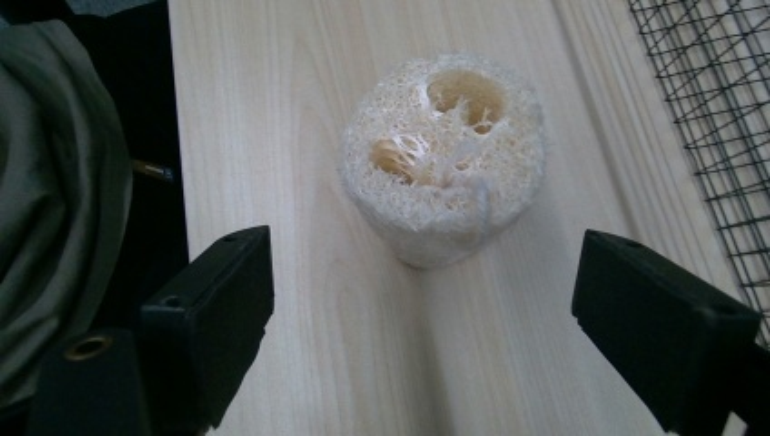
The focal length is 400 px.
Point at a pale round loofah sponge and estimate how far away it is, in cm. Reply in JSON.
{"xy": [442, 157], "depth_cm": 11.0}
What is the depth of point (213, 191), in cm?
19.8
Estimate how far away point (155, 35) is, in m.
0.34
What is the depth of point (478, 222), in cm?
10.3
